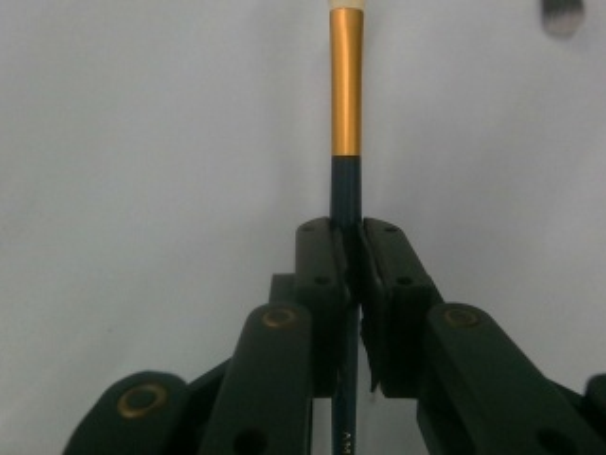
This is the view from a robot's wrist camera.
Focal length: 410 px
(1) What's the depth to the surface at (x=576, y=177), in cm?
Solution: 13.2
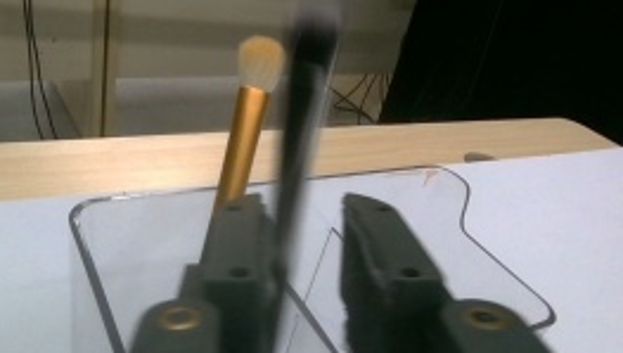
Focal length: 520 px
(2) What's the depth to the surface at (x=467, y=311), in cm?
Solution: 7.3
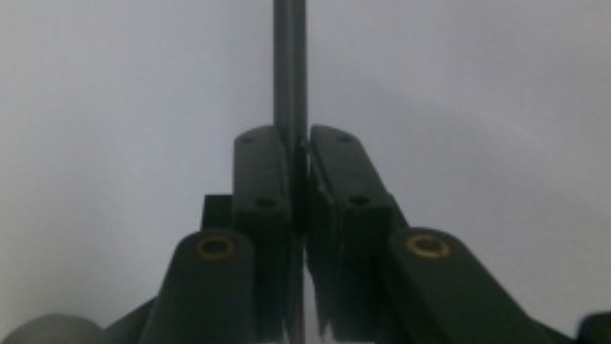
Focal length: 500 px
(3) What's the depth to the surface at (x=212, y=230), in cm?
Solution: 7.4
